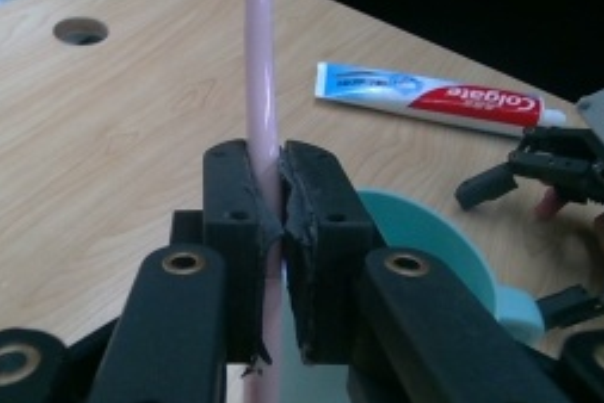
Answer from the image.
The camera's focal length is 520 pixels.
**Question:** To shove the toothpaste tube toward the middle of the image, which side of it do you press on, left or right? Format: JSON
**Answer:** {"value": "right"}

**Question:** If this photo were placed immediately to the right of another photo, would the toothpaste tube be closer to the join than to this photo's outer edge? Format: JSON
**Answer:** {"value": "no"}

